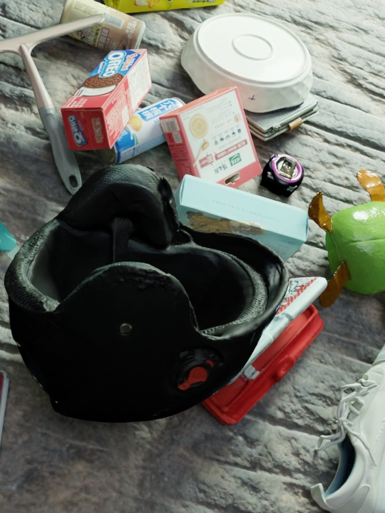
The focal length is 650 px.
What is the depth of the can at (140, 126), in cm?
88.2
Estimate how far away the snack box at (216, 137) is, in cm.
88.9
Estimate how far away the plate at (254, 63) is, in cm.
98.5
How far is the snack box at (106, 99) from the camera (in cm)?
84.2
